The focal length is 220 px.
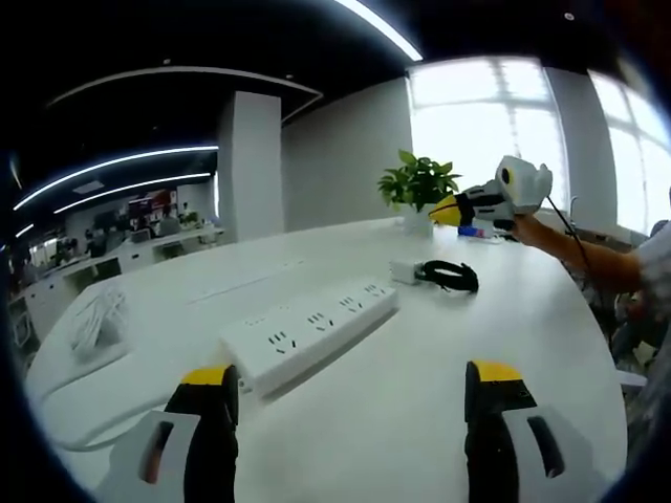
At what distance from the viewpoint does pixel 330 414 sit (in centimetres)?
12.3

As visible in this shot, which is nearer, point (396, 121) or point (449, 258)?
point (449, 258)

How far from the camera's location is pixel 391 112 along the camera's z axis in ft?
6.93

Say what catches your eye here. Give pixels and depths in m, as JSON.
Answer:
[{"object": "white charger", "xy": [403, 272], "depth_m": 0.350}, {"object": "potted plant", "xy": [419, 183], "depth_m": 0.845}, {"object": "white table", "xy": [440, 398], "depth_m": 0.124}]

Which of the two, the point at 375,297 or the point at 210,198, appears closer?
the point at 375,297

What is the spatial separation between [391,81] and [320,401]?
2.98 m

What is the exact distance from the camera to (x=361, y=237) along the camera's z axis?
2.641ft

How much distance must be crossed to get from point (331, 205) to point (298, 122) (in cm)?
163.7

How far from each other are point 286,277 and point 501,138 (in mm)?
2285

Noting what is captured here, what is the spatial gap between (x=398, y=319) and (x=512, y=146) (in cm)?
225.7

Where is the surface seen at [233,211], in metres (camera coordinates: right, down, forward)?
(-1.311, -0.611, 2.311)

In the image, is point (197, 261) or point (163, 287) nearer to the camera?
point (163, 287)

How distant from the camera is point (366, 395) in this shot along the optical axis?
0.454ft

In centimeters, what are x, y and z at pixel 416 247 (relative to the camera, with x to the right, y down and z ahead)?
(20.7, -4.5, 62.3)

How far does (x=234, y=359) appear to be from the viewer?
157 mm

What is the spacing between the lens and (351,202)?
109.77 inches

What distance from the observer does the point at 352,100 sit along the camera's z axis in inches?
92.91

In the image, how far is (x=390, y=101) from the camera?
6.787 feet
